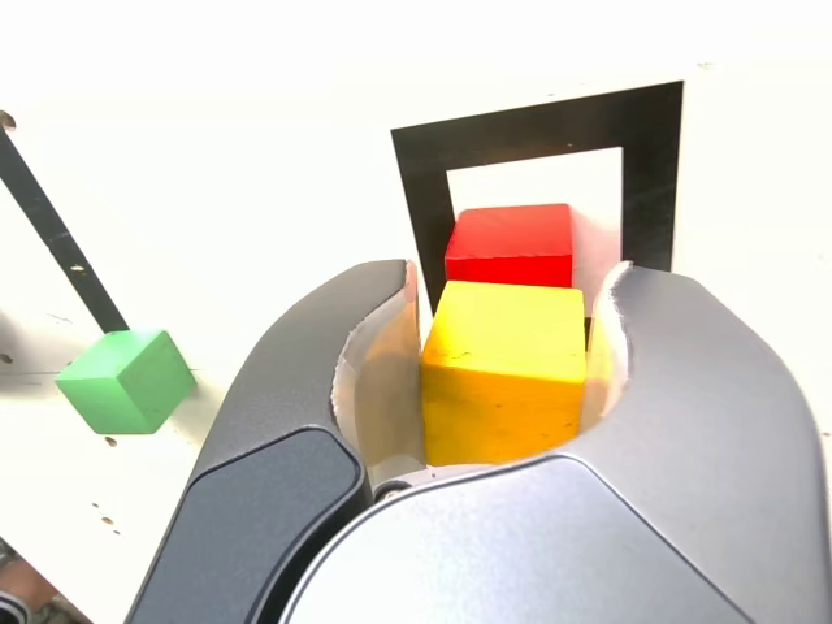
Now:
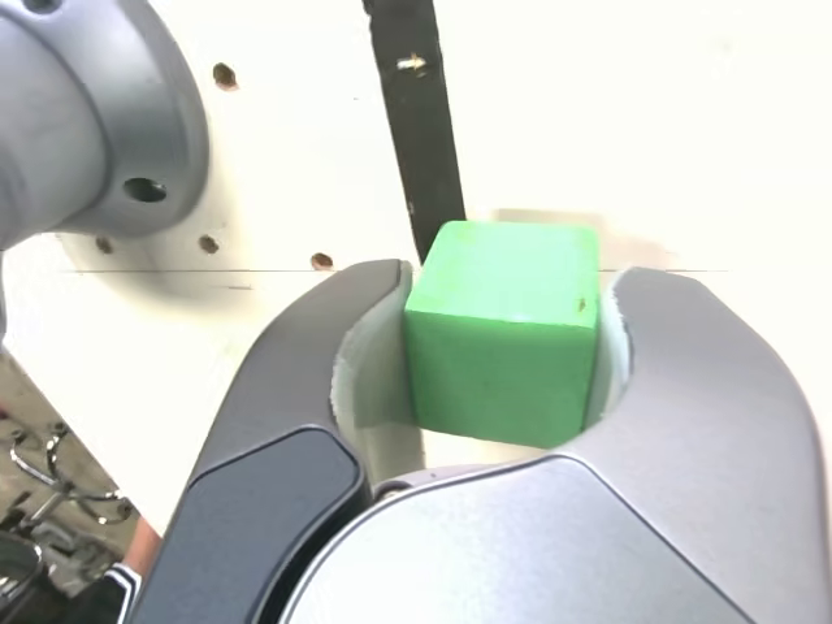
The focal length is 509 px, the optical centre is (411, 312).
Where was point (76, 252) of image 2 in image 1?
out of view
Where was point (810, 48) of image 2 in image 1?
[244, 269]
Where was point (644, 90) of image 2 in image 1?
[187, 283]
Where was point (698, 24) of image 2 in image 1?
[194, 257]
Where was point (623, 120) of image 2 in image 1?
[186, 296]
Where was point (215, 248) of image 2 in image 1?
[11, 361]
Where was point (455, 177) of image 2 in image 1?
[123, 322]
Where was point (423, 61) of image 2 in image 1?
[83, 268]
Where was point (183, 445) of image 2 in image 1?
[33, 493]
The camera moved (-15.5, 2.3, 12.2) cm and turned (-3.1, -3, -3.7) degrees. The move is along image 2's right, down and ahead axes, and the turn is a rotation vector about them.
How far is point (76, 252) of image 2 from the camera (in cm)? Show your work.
Same point in image 1: out of view, so can't triangulate
Estimated depth ≈ 23.5 cm
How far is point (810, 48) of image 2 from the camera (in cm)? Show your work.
Same point in image 1: (244, 269)
Lens distortion: small
Without the rotation = (244, 269) rotated by (3.1, 3, 3.7) degrees = (276, 232)
Disparity in x = 276 - 810 = -534 px
Pixels from centre = 276 - 411 = -135 px
Depth = (focal length · move right - pixels from centre · move ahead) / disparity = (509 · (-15.5) - (-135) · 12.2) / (-534) = (-7889.5 - (-1647)) / (-534) = -6242.5 / (-534) = 11.7 cm
